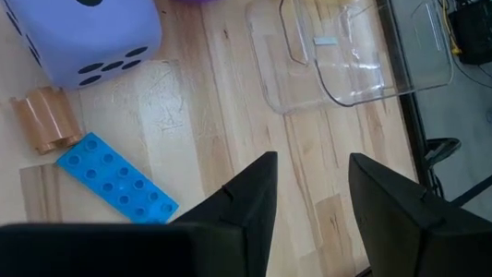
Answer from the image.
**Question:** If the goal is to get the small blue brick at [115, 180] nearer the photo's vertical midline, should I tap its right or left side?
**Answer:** left

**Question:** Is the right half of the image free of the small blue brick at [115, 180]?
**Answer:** yes

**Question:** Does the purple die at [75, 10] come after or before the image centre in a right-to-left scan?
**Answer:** after

